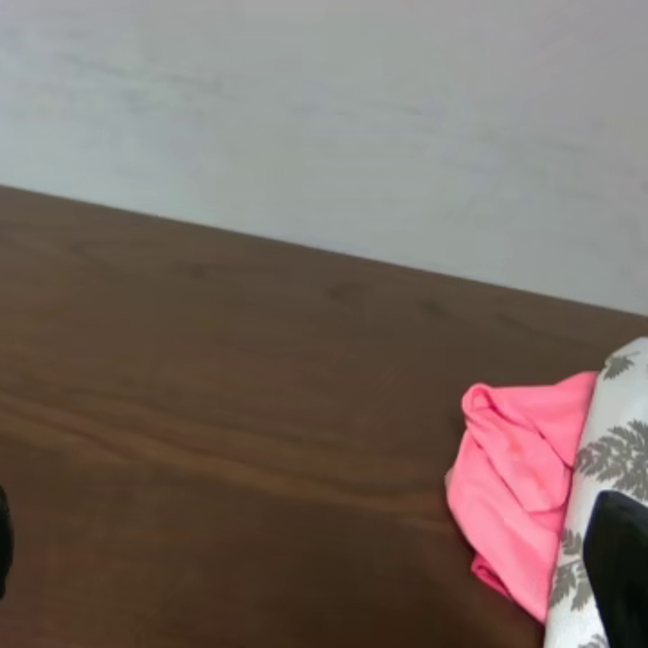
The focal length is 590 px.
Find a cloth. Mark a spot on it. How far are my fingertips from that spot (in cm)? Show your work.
Where the fingertips would meet: at (295, 536), depth ≈ 9.5 cm
Cloth: at (508, 479), depth ≈ 31.8 cm
Ahead = object depth − fingertip depth = 31.8 − 9.5 = 22.3 cm
Right of the fingertips ≈ 11.6 cm
Down from the fingertips ≈ 5.2 cm
Total distance = √(ahead² + right² + down²) = √(22.3² + 11.6² + 5.2²) = 25.7 cm
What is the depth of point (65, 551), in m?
0.273
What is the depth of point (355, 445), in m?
0.370
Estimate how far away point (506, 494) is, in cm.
31.4
